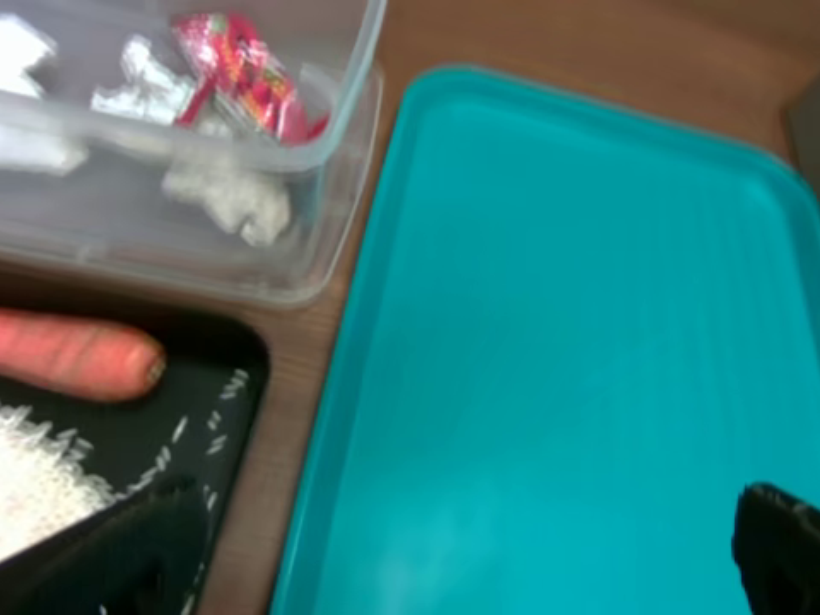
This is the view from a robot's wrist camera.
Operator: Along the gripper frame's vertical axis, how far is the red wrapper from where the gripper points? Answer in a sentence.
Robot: The end-effector-frame vertical offset from the gripper line to the red wrapper comes out to 6 cm up.
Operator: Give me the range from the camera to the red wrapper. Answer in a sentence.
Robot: The depth at the red wrapper is 32 cm.
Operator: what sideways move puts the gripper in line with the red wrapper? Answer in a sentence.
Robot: With respect to the gripper tips, the lateral displacement of the red wrapper is 14 cm to the left.
